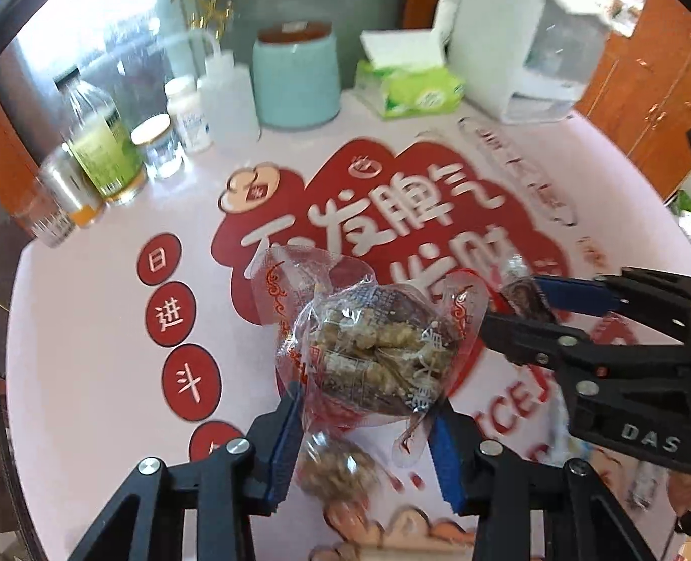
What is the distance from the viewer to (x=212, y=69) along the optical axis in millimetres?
256

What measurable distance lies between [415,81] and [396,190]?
0.589 ft

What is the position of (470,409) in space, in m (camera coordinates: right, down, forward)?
(0.096, 0.097, 0.207)

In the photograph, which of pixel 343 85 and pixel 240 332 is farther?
pixel 343 85

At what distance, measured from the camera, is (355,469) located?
162mm

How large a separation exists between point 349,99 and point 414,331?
16.92 inches

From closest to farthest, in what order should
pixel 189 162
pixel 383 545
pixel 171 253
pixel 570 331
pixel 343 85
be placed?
pixel 570 331, pixel 383 545, pixel 171 253, pixel 189 162, pixel 343 85

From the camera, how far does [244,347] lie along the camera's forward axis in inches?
9.03

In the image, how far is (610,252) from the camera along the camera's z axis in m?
0.290

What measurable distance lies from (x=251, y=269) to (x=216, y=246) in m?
0.049

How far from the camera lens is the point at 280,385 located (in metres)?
0.214

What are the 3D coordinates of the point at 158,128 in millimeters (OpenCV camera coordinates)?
(-227, -190, 291)

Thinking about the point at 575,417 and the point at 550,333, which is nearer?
the point at 575,417

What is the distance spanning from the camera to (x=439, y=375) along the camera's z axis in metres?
0.094

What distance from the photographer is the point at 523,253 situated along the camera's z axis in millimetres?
280

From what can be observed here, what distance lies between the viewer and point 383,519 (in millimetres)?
167

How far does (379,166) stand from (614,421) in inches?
12.82
